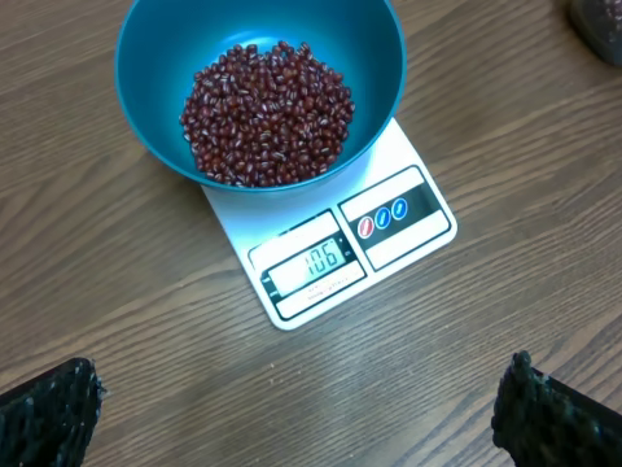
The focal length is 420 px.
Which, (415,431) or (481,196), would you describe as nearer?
(415,431)

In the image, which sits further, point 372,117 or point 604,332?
point 604,332

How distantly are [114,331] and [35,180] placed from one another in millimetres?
137

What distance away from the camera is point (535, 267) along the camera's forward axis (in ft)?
1.045

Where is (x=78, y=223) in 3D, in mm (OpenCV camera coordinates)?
(-177, -7, 316)

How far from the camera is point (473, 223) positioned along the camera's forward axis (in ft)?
1.069

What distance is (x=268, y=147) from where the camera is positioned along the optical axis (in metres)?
0.276

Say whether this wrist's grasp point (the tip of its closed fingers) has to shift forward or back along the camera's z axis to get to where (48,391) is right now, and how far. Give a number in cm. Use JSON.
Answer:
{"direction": "back", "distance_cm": 1.9}

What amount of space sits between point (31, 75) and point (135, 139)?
11.0 centimetres

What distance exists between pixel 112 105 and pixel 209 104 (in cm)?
10.9

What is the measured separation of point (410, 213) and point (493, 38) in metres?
0.188

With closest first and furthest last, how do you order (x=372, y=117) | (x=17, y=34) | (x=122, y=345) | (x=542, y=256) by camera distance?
(x=372, y=117) → (x=122, y=345) → (x=542, y=256) → (x=17, y=34)

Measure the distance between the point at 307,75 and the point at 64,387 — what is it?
261mm

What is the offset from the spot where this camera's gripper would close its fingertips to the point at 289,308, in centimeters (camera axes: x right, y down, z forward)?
(-1.2, 1.7, 19.5)

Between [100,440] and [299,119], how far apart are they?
254 mm

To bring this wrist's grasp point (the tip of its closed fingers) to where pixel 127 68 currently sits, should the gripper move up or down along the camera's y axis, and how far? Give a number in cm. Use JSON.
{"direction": "up", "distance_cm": 13.0}

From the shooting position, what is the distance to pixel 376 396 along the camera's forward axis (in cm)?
29.2

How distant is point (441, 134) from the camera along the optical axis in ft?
1.128

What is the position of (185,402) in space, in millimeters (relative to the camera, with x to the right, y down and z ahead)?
(-86, 117, 287)

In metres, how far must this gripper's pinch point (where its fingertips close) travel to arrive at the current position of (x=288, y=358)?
0.209

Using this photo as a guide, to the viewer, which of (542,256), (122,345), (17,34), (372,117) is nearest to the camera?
(372,117)

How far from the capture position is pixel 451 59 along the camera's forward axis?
0.362 m

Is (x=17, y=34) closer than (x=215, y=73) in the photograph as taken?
No

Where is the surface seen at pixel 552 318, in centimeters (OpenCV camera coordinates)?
(17.7, 6.2, 30.9)

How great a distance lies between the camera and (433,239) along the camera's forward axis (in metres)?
0.308

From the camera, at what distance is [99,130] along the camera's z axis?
336 mm

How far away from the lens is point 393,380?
0.295 meters
